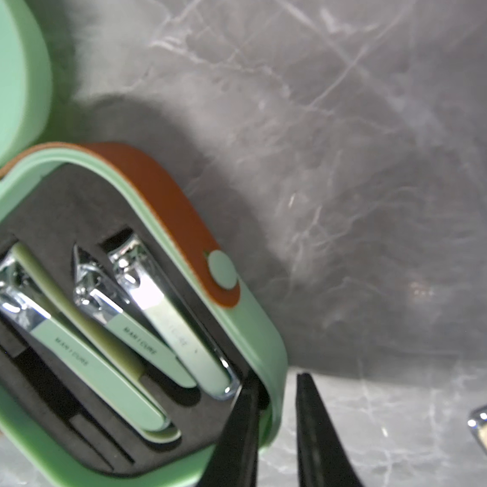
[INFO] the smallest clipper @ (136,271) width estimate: 0.5 inches
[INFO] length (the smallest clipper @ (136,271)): 2.3 inches
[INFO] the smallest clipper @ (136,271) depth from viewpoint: 3.4 inches
